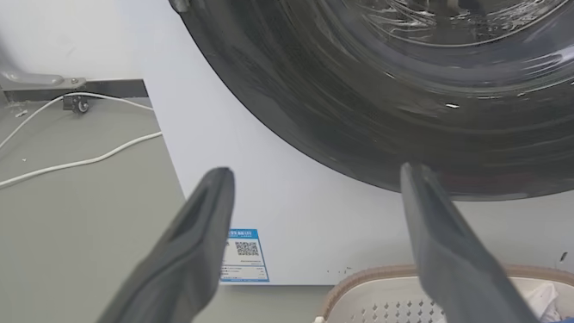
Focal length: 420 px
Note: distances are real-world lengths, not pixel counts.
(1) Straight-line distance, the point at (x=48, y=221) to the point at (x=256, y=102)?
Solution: ~62.5 cm
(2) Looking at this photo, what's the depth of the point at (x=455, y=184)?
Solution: ~37.4 cm
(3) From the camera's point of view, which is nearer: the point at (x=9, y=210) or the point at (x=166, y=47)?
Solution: the point at (x=166, y=47)
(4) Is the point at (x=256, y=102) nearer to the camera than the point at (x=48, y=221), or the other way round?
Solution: the point at (x=256, y=102)
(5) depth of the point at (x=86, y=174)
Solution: ~91.0 cm
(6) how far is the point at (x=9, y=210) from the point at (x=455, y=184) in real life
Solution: ~83.1 cm
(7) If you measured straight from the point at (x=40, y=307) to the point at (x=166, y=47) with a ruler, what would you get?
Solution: ~50.1 cm
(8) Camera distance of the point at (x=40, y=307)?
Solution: ~66.8 cm
